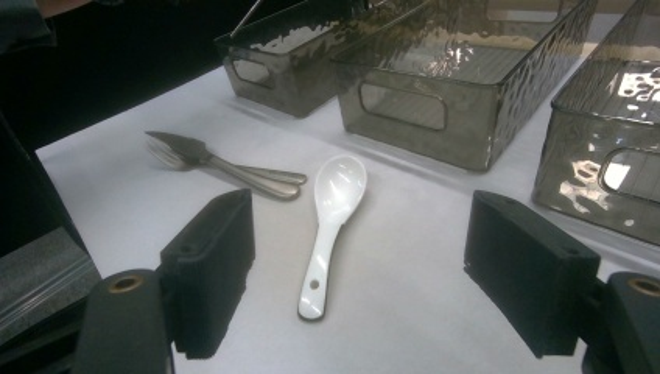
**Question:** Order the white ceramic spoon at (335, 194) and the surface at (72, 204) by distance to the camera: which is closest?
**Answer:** The white ceramic spoon at (335, 194).

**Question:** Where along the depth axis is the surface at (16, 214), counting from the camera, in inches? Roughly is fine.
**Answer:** About 46 inches.

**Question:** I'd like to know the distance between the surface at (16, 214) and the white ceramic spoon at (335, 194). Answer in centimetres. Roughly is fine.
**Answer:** About 142 centimetres.

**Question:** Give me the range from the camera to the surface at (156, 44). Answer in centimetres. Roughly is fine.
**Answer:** About 101 centimetres.

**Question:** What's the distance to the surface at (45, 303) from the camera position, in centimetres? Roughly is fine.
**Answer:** About 114 centimetres.

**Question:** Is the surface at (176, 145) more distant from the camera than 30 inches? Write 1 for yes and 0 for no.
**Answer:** 0

